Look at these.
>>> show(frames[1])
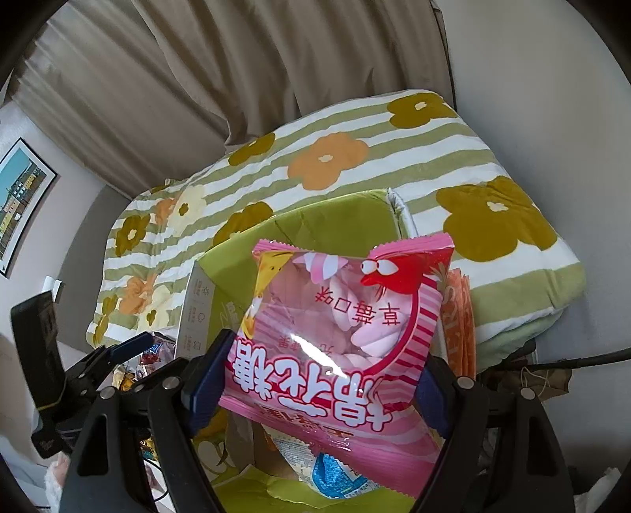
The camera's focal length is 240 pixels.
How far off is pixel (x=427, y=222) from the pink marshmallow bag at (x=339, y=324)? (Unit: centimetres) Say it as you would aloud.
Forty-seven centimetres
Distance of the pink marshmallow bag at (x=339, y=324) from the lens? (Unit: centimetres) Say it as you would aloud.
Nine centimetres
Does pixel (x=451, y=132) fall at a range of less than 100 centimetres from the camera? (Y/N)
Y
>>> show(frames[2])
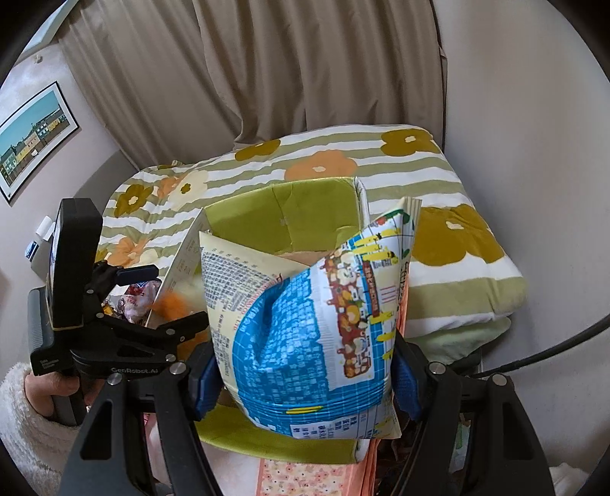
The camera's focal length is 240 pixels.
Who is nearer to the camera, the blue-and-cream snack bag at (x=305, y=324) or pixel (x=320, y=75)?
The blue-and-cream snack bag at (x=305, y=324)
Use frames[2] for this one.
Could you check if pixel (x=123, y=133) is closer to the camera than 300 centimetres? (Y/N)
Y
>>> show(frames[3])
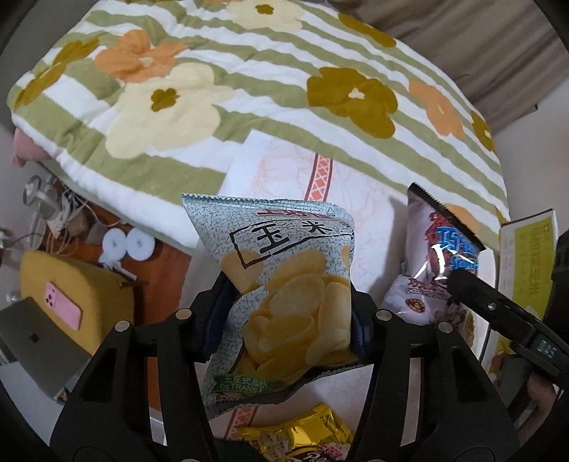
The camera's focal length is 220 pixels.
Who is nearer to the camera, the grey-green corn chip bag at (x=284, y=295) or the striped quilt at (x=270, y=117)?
The grey-green corn chip bag
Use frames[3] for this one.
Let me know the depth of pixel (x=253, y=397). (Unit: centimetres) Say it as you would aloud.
Seven centimetres
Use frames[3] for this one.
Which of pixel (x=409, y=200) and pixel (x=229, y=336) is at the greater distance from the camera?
Pixel (x=409, y=200)
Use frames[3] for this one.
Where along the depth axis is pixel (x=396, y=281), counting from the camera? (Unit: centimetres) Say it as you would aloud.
Fourteen centimetres
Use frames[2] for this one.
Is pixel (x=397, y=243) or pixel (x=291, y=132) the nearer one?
Pixel (x=397, y=243)
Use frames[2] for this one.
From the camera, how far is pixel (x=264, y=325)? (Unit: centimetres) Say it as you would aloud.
Eight centimetres
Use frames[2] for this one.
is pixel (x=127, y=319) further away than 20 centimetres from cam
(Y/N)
Y
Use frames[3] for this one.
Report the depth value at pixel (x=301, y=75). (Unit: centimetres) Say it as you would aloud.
Forty-five centimetres
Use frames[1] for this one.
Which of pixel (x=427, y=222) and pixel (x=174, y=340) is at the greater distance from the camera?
Pixel (x=427, y=222)
